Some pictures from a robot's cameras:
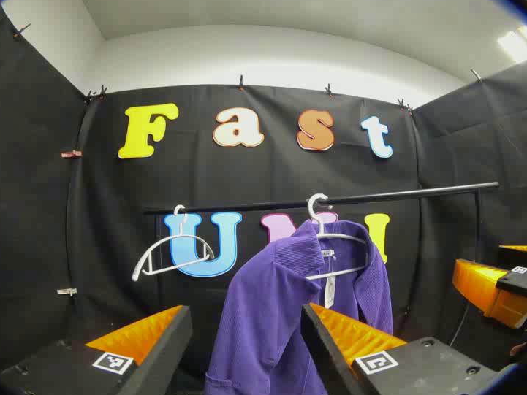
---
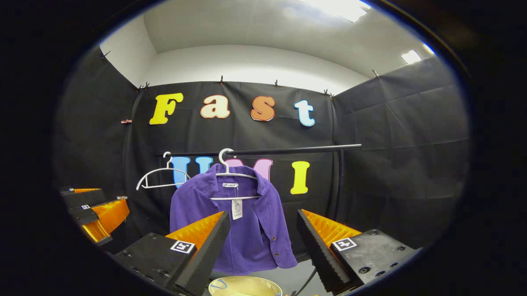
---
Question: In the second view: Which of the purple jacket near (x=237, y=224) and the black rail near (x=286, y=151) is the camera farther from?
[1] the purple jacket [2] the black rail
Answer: 1

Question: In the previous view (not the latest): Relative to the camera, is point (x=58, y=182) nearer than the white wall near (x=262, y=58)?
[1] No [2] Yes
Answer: 2

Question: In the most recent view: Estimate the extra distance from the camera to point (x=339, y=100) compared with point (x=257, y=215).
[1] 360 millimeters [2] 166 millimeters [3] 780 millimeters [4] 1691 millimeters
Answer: 3

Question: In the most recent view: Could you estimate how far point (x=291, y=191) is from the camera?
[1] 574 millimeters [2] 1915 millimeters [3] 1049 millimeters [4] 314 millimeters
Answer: 3

